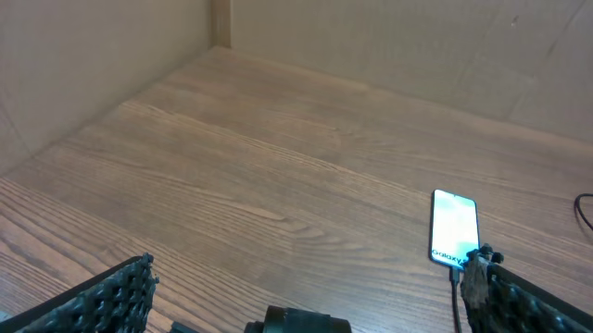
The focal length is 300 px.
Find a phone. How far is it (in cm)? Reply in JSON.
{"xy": [454, 221], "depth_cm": 51.2}
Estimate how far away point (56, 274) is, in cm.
39.1
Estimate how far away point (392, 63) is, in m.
0.81
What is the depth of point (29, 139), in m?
0.53
